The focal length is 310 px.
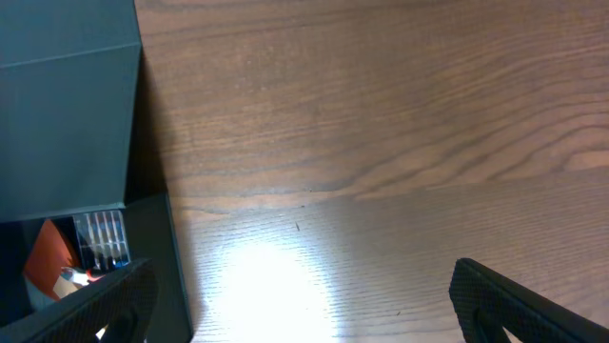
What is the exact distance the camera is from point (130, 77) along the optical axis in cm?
31.9

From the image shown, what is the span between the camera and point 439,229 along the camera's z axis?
1.117 ft

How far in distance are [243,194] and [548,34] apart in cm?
36.1

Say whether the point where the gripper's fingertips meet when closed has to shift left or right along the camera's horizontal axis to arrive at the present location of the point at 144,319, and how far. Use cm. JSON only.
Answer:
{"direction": "left", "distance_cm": 4.6}

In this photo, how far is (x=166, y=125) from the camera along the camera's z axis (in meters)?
0.345

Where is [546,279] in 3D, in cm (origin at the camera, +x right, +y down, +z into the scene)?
(27.2, 12.2, 34.0)

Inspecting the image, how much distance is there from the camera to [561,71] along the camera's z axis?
31.6cm

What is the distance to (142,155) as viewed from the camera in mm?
351

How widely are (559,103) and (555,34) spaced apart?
6.9cm

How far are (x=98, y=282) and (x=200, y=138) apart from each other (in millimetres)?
286

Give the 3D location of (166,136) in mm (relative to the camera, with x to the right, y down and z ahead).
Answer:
(-153, -38, 347)

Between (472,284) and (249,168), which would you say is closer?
(472,284)

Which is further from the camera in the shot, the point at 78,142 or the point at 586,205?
the point at 586,205

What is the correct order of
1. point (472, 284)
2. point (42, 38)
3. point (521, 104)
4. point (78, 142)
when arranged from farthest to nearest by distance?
point (42, 38), point (521, 104), point (78, 142), point (472, 284)

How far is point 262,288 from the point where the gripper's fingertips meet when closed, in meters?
0.288

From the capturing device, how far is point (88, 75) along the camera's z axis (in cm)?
32.9

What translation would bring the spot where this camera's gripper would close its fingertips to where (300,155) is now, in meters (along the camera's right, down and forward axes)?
(-0.001, -0.051, 0.246)

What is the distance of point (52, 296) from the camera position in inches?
13.88

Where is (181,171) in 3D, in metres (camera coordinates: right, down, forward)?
(-0.137, 0.002, 0.350)

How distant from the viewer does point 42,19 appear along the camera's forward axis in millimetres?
340

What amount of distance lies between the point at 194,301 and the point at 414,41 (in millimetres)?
383

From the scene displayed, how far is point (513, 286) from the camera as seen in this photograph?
0.247ft

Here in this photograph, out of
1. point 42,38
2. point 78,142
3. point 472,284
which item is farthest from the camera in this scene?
point 42,38

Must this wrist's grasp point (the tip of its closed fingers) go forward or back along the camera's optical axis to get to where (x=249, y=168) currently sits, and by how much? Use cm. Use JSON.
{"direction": "forward", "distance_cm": 25.0}

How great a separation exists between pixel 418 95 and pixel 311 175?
0.142m

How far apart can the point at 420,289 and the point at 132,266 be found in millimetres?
339

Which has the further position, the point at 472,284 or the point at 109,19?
the point at 109,19
